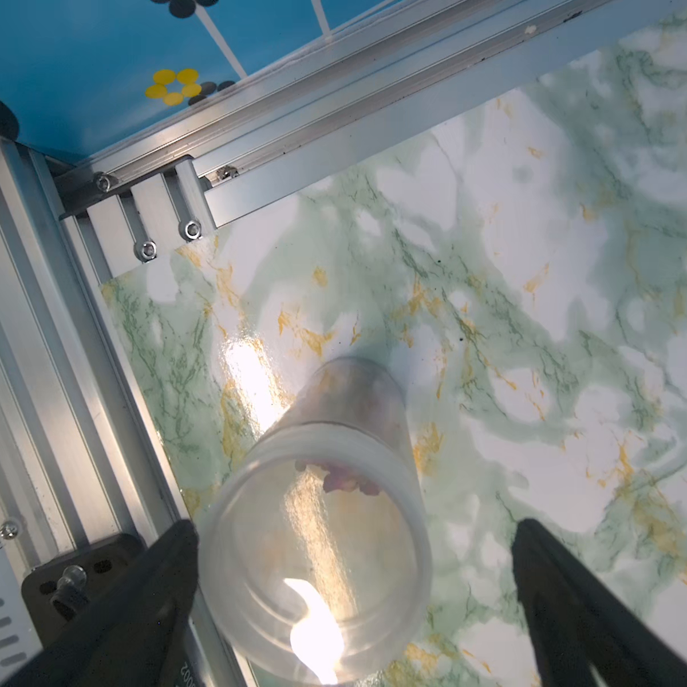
Q: I'm aiming for the aluminium frame rail at 113,358: left or right from here?
A: Left
Q: Determine the axial distance between the fingertips and the aluminium frame rail at 113,358. Measure in inches. Roughly is fine.
A: 5 in
